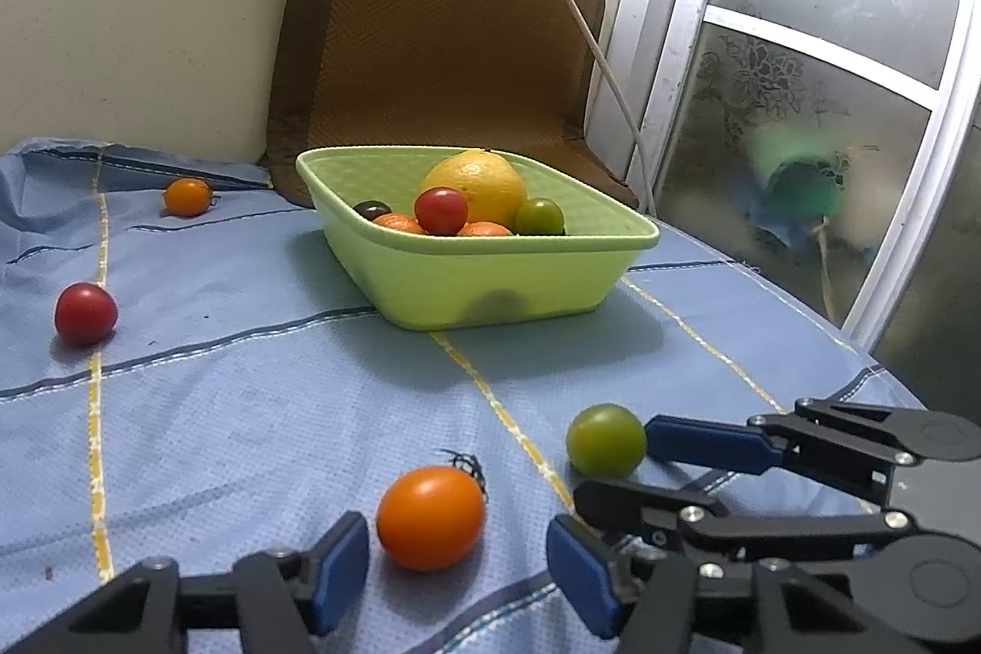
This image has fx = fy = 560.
The width across the orange tomato at pixel (432, 513) works out to 3 centimeters.
The photo places the orange tomato at pixel (432, 513) at a depth of 15 centimeters.
Looking at the light green basket at pixel (423, 283) and the big yellow fruit at pixel (490, 184), the camera sits closer to the light green basket.
From the lens, the green tomato at pixel (607, 443) is about 19 centimeters away.
